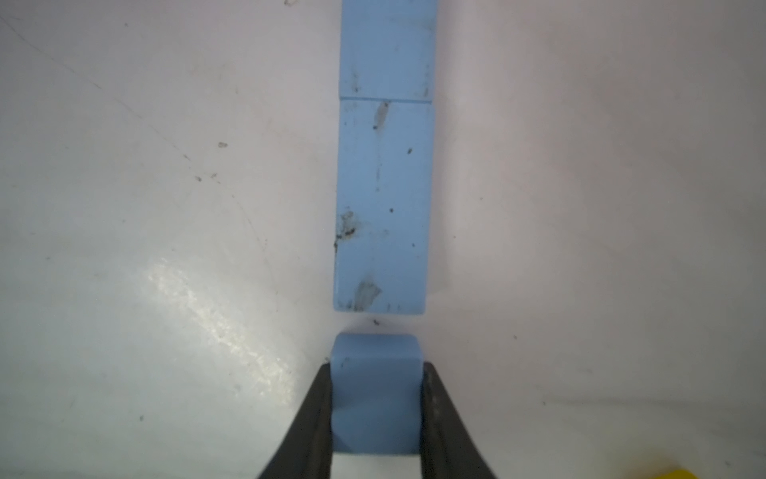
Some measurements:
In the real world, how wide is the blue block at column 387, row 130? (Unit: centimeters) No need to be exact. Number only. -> 3
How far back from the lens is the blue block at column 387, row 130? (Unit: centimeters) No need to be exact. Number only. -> 8
